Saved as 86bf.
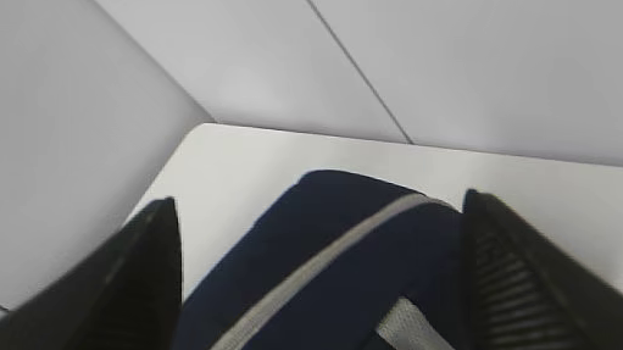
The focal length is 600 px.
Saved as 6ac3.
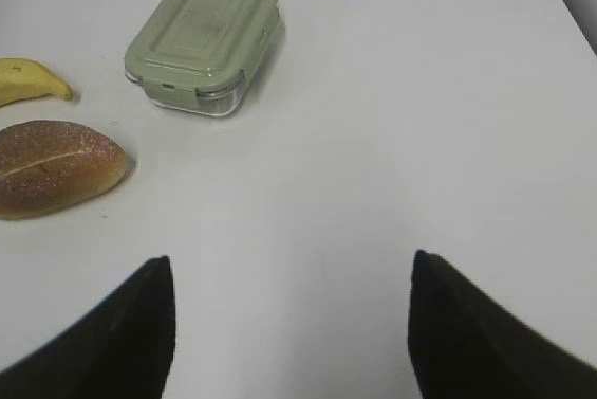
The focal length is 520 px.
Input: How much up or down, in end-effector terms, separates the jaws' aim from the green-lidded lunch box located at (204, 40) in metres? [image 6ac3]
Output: up by 0.004
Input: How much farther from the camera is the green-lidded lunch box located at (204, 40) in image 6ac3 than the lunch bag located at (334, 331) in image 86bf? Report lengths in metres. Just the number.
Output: 0.140
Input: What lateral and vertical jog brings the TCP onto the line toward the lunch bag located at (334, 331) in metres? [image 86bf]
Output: right by 0.010 / down by 0.138
